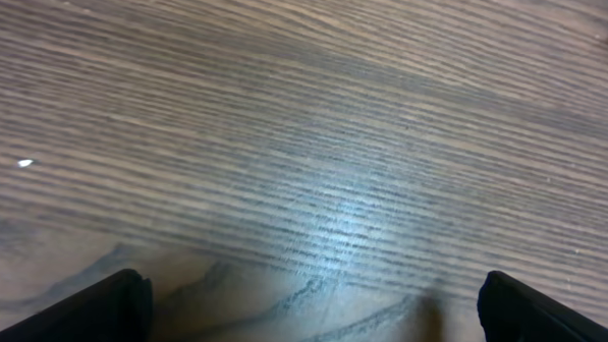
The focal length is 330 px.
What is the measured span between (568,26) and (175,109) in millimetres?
198

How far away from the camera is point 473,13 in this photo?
16.3 cm

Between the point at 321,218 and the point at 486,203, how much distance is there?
0.217 ft

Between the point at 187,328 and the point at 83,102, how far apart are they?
0.284 ft

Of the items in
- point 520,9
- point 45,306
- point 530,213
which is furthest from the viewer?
point 520,9

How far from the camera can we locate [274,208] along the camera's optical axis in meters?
0.115

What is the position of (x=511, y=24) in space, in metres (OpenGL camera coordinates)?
(0.104, 0.073, -0.164)

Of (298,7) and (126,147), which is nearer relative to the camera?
(126,147)

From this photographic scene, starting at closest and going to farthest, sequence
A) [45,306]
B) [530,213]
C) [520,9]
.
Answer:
[45,306] → [530,213] → [520,9]

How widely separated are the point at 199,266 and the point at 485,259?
10.1 centimetres

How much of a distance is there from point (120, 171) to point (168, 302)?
47mm

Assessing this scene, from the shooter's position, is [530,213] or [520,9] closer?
[530,213]

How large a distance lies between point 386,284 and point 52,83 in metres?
0.138

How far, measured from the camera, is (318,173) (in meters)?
0.122

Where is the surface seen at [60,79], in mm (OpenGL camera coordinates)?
(-89, 33, -120)

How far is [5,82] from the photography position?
116 millimetres

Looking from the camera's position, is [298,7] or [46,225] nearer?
[46,225]

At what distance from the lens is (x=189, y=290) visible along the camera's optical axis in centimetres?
10.2

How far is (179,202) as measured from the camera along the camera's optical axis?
0.364ft

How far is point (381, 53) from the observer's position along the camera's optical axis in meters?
0.146

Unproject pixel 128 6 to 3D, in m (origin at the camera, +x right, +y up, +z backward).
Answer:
(-0.072, 0.067, -0.135)

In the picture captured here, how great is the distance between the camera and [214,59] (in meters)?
0.132

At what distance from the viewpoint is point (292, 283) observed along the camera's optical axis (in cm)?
10.7
